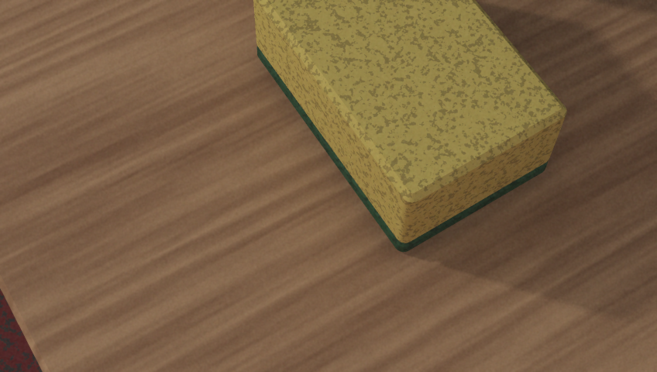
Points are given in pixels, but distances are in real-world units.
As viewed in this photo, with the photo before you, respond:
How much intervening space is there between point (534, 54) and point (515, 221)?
0.216ft

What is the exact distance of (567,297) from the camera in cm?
36.1

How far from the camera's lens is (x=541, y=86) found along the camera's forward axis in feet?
1.16

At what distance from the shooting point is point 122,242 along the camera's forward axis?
1.207 feet

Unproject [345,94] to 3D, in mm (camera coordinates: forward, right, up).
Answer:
(350, 5, 28)

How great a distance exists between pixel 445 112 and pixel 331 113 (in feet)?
0.12

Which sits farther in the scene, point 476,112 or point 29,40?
point 29,40

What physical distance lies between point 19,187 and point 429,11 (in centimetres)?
14.5

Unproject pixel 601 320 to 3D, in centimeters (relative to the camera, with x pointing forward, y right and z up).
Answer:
(35.8, 8.5, -4.2)

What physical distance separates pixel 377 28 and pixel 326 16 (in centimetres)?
1.7

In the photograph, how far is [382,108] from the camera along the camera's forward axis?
0.35 m

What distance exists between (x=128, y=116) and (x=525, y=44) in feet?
0.46

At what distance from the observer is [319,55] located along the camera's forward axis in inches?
14.02

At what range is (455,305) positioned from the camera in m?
0.36

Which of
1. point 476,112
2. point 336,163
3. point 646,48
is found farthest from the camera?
point 646,48

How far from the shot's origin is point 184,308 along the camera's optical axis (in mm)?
358

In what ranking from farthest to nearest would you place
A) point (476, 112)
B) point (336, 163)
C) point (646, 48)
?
point (646, 48)
point (336, 163)
point (476, 112)

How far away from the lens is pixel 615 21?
41.0cm

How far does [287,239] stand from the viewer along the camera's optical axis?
36.9 cm

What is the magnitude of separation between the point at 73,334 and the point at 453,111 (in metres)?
0.14

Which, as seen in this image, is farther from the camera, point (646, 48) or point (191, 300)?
point (646, 48)

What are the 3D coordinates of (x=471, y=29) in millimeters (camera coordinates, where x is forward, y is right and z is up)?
(361, 45, 49)
